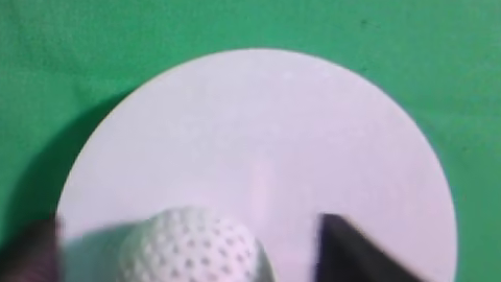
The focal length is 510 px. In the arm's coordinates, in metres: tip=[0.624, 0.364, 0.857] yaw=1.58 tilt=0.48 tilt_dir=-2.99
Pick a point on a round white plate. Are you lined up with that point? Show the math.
Round white plate: at (287, 125)
Going straight down, the gripper lands at: (201, 230)
Gap right in the image ≈ 0.027 m
Gap up in the image ≈ 0.034 m
Image right, in the arm's axes = (cos(yaw), sin(yaw)) = (cos(1.58), sin(1.58)) = (-0.009, 1.000)
Image up, in the arm's axes = (-sin(yaw), cos(yaw)) = (-1.000, -0.009)
Move = gap right · image right + gap up · image up = 0.027 · (-0.009, 1.000) + 0.034 · (-1.000, -0.009) = (-0.034, 0.027) m
Target = tip + move = (0.624, 0.364) + (-0.034, 0.027) = (0.590, 0.391) m
Distance to move = √((-0.034)² + 0.027²) = 0.043 m
Lined up (within 0.02 m)? 0.043 ≥ 0.02, so no
